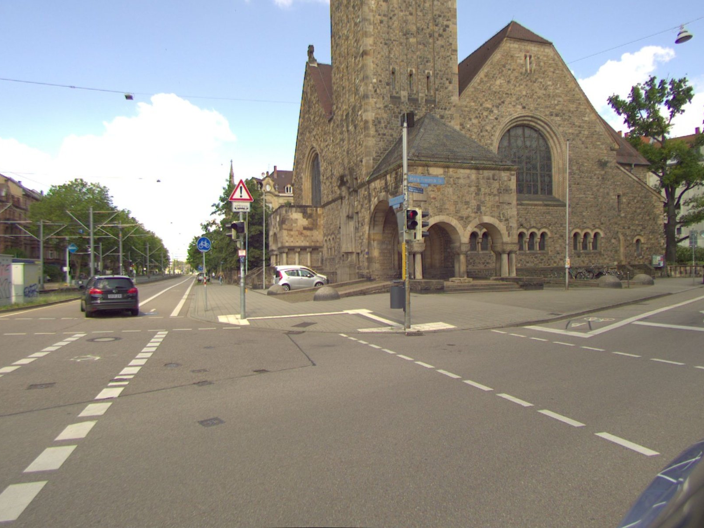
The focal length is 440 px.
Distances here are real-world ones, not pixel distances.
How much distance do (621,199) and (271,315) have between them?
1428 inches

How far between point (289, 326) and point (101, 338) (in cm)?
484

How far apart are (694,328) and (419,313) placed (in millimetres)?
6978

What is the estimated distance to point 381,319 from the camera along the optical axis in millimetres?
13743

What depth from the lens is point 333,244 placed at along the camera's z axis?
35.6 m

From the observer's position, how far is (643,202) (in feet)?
131

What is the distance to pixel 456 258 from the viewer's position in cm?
2485

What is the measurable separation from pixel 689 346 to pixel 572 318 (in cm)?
489

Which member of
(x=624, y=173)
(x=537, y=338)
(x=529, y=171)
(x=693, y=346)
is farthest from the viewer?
(x=624, y=173)

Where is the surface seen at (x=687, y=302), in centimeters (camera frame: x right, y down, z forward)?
(1303, 141, 1807)

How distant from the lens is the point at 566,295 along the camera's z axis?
19.9m

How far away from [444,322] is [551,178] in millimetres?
28091

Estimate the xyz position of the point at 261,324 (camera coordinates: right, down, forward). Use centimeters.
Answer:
(-277, 176, 1319)

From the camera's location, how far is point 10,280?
1735 cm

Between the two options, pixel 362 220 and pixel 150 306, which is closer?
pixel 150 306

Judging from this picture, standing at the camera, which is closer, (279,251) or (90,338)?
(90,338)

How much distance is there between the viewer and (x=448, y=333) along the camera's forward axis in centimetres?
1105

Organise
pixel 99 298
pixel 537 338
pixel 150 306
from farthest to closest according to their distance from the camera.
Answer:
pixel 150 306, pixel 99 298, pixel 537 338

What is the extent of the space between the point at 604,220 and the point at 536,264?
24.9 ft

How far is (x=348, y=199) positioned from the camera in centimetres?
3041

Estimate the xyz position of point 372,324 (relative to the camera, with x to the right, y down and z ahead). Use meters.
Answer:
(0.58, 1.70, 12.77)

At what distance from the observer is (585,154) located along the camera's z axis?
36.5 metres
